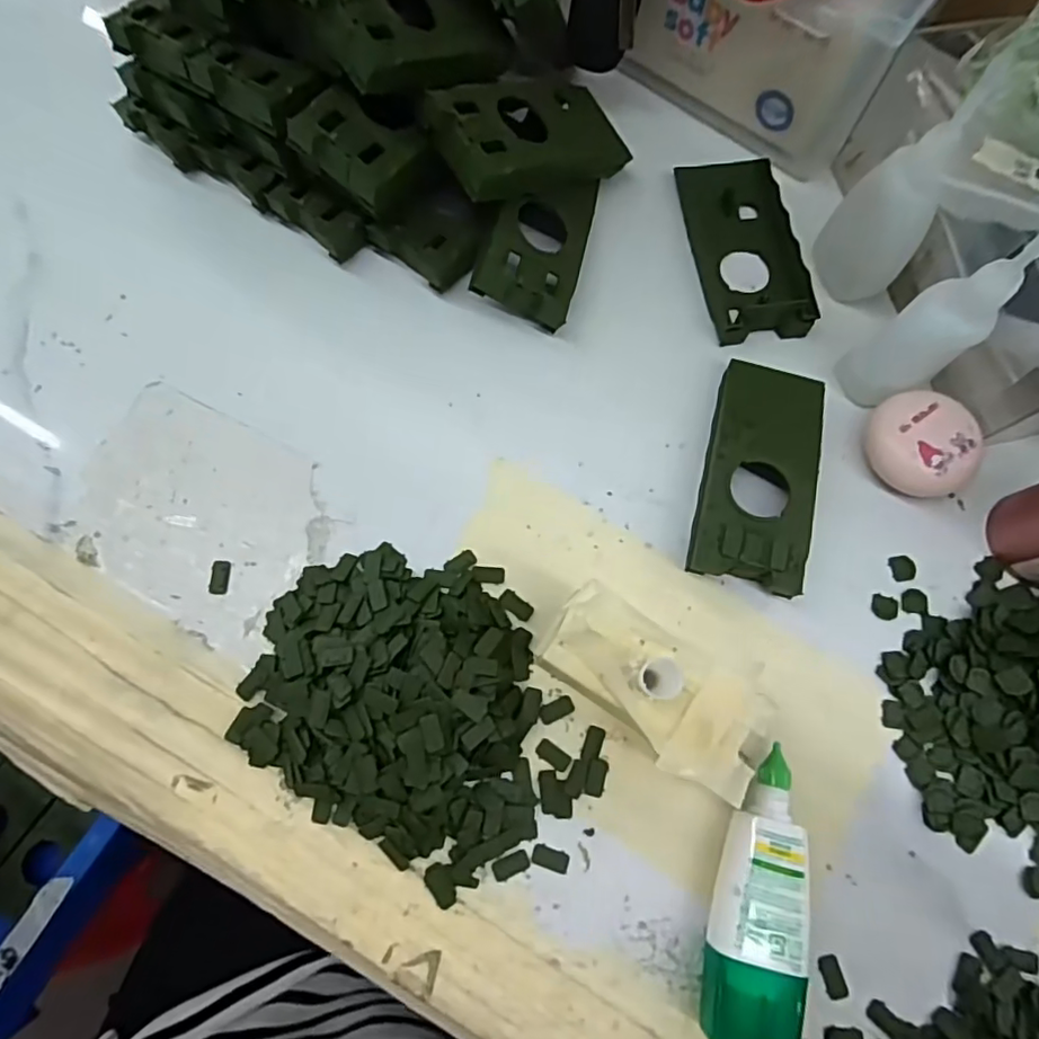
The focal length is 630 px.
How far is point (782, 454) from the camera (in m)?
0.271
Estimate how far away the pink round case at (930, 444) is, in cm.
28.5
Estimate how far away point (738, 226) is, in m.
0.309
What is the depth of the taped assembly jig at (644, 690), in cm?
24.5
